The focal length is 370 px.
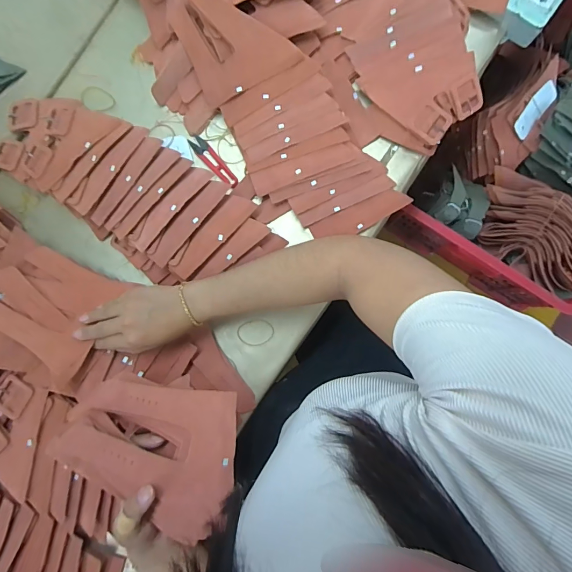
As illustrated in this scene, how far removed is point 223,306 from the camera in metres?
0.444

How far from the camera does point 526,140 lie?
0.741 meters

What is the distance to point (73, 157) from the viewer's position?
0.514 metres

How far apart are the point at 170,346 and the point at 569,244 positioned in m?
0.764

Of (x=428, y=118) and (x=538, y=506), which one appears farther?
(x=428, y=118)

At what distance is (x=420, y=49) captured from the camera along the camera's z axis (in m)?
0.519

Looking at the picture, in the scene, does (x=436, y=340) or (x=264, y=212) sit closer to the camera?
(x=436, y=340)

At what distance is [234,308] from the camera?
1.451 ft

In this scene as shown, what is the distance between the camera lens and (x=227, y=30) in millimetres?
496

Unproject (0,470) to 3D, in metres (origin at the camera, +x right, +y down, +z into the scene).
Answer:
(-0.378, 0.244, 0.496)

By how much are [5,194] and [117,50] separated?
0.276 m

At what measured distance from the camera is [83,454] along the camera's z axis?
0.372m

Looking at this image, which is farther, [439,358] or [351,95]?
[351,95]

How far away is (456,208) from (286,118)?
0.410 meters

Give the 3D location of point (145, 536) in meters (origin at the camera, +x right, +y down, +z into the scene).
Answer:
(-0.140, 0.251, 0.375)

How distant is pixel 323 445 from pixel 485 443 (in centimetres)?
12.9

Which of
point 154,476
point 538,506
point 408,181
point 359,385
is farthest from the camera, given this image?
point 408,181

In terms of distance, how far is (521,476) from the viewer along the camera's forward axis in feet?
0.560

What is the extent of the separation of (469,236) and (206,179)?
56.1cm

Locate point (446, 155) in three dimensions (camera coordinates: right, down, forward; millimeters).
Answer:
(363, -296, 847)

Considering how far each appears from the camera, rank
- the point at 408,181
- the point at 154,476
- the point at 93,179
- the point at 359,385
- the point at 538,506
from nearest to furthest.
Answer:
1. the point at 538,506
2. the point at 359,385
3. the point at 154,476
4. the point at 93,179
5. the point at 408,181

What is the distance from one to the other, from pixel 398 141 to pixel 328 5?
219mm

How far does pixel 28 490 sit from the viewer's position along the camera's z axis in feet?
1.619
